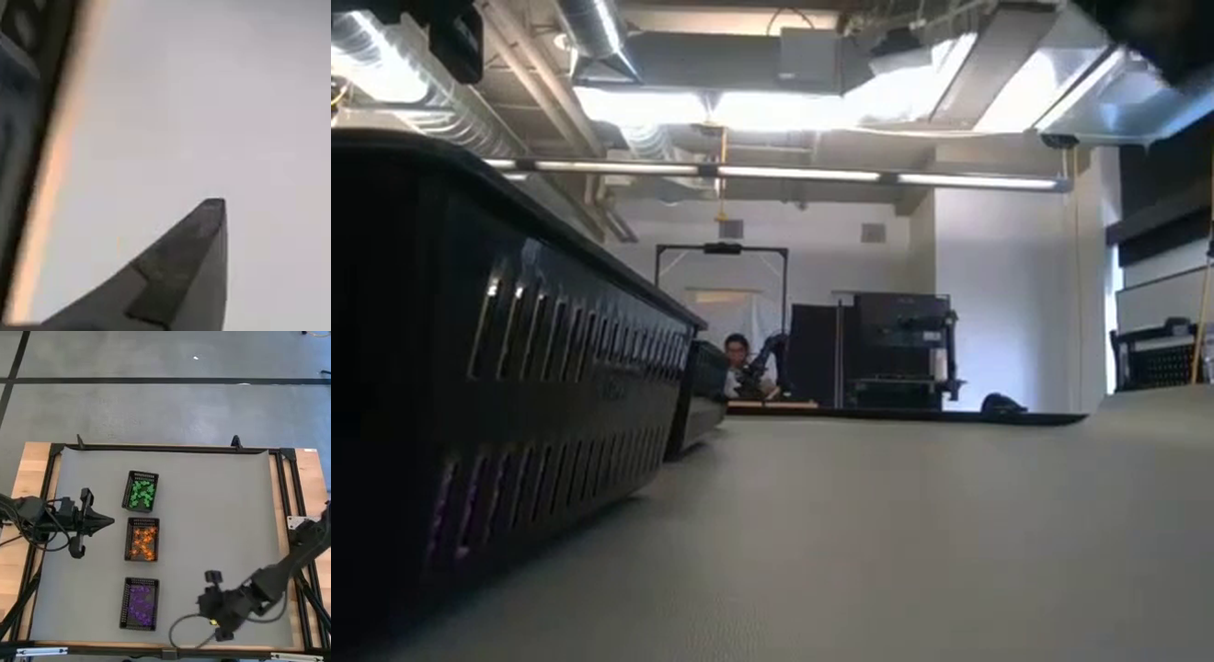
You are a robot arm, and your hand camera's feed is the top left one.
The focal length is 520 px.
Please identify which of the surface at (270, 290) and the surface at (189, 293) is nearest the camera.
The surface at (189, 293).
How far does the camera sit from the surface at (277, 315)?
Approx. 20.7 cm.
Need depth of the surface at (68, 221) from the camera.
Approx. 23.4 cm.
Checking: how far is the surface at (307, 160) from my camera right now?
Approx. 21.9 cm.
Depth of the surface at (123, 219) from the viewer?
Approx. 22.9 cm.
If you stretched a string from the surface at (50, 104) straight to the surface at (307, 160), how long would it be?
Approx. 12.0 cm.
